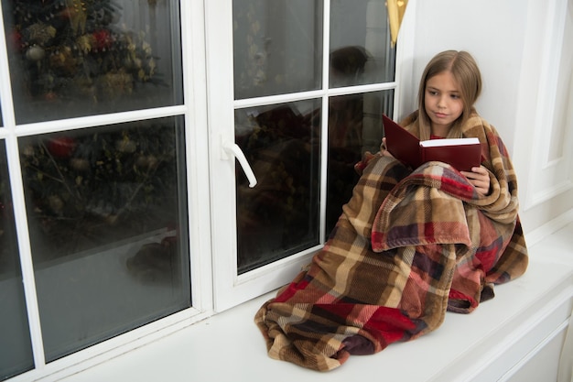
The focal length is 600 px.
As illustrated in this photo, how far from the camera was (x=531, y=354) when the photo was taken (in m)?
1.76

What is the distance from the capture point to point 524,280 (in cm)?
175

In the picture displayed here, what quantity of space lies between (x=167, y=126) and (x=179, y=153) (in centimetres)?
7

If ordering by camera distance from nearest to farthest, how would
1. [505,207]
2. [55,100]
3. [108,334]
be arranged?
[55,100] → [108,334] → [505,207]

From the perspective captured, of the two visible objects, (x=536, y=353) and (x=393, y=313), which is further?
(x=536, y=353)

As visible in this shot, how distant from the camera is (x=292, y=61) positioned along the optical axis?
1517mm

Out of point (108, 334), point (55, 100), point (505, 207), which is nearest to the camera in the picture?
point (55, 100)

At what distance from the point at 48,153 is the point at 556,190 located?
1648 mm

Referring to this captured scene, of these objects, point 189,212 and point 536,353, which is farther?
point 536,353

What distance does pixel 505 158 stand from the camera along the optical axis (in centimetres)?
166

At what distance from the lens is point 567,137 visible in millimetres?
2055

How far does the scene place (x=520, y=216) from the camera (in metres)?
1.90

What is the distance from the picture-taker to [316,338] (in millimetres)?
1342

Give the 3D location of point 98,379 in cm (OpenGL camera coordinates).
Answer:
(-39, -39, -124)

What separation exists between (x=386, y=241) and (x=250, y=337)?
398mm

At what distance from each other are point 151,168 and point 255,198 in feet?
1.07

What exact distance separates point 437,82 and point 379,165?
0.95 ft

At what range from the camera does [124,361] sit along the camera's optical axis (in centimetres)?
131

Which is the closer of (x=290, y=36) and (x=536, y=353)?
(x=290, y=36)

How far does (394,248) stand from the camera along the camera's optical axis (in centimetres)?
149

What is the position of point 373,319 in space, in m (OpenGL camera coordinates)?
(0.20, -0.30, -1.41)

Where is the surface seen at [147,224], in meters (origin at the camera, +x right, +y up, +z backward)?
(-0.31, -0.08, -1.34)

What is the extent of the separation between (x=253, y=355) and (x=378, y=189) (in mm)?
537
